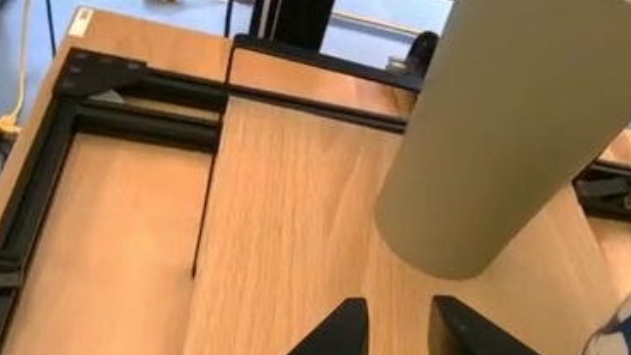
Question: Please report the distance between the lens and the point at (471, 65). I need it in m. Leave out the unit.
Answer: 0.176

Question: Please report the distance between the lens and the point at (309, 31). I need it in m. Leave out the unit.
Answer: 0.833

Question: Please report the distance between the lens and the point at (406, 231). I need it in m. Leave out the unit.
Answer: 0.225

